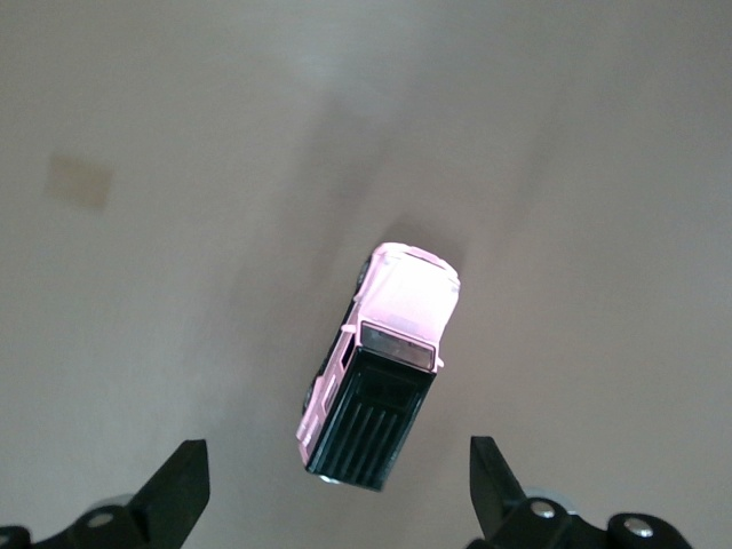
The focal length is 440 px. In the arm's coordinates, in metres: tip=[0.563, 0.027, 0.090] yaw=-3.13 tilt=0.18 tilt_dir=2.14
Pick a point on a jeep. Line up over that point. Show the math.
Jeep: pixel (383, 365)
Spot straight below the gripper: (337, 373)
Offset right in the picture ≈ 0.023 m
Offset up in the picture ≈ 0.006 m
Picture right, in the arm's axes = (cos(yaw), sin(yaw)) = (cos(-3.13), sin(-3.13)) = (-1.000, -0.012)
Picture up, in the arm's axes = (-sin(yaw), cos(yaw)) = (0.012, -1.000)
Move = offset right × picture right + offset up × picture up = 0.023 × (-1.000, -0.012) + 0.006 × (0.012, -1.000) = (-0.023, -0.006) m
New position = tip + move = (0.563, 0.027) + (-0.023, -0.006) = (0.540, 0.021) m
Length of the move = √((-0.023)² + (-0.006)²) = 0.024 m
Lined up already (within 0.02 m)? 0.024 ≥ 0.02, so no
